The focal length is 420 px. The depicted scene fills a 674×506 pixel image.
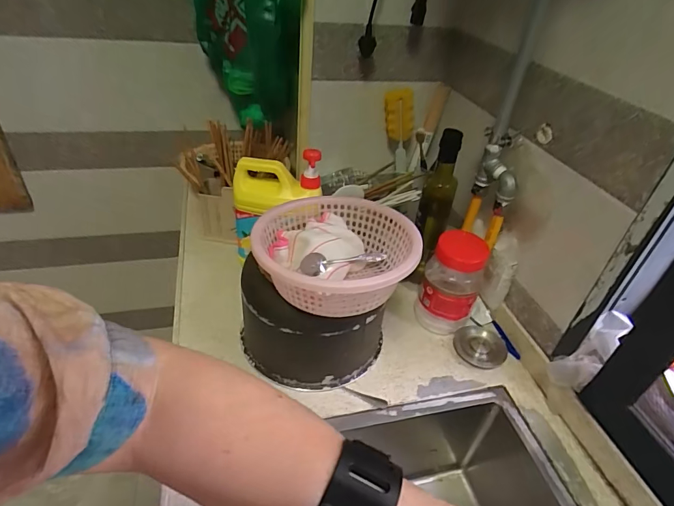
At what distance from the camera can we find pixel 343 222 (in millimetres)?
601

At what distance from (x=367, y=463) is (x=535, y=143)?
0.554 m

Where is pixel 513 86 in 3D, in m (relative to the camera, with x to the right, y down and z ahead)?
(0.247, -0.233, 0.583)

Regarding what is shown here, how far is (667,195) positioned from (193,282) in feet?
2.269

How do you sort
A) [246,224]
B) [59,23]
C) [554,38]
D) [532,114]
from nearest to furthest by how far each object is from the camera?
[554,38] → [532,114] → [246,224] → [59,23]

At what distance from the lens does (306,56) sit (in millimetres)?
709

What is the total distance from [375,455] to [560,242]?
48.9 centimetres

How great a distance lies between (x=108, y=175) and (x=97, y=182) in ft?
0.141

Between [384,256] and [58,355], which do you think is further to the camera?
[384,256]

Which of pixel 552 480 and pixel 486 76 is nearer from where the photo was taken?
pixel 552 480

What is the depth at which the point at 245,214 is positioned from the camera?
686 mm

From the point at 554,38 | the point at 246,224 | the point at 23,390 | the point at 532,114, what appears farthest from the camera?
the point at 246,224

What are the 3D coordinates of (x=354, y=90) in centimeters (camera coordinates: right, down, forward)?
(3.4, -30.6, 78.7)

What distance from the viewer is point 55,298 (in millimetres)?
208

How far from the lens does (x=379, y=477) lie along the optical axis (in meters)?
0.219

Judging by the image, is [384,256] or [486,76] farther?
[486,76]

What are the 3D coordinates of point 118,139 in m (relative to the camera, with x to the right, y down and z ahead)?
(-0.499, -0.260, 0.953)

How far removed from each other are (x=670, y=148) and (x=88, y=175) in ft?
3.664

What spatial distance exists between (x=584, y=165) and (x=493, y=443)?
493 mm

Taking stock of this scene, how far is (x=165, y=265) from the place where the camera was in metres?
1.221

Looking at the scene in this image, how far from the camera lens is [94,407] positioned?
0.178m

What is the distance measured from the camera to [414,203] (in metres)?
0.767

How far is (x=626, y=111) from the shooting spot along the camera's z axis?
1.510 ft
